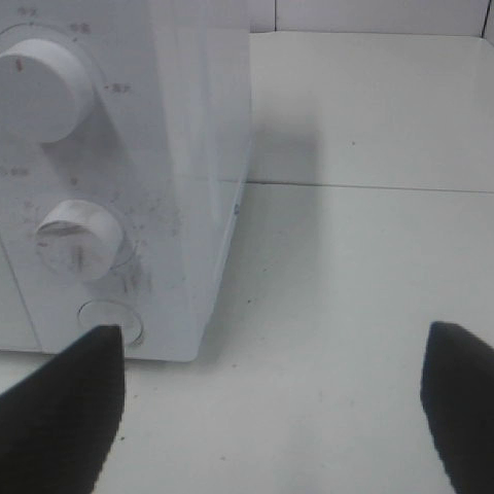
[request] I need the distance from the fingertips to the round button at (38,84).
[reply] 14.6 centimetres.
